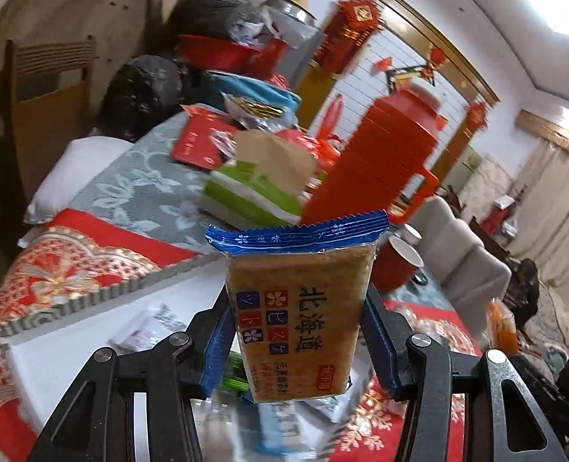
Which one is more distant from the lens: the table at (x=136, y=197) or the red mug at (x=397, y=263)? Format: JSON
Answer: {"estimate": "red mug"}
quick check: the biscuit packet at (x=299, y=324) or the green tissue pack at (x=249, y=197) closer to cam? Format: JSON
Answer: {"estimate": "biscuit packet"}
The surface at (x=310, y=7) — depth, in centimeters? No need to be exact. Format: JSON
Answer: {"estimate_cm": 207}
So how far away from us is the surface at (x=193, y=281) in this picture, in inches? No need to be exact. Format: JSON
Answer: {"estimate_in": 11}
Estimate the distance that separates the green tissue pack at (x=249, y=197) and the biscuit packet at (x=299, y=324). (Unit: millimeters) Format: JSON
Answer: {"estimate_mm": 308}
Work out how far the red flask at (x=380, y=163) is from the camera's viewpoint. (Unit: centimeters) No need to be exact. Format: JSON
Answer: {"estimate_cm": 36}
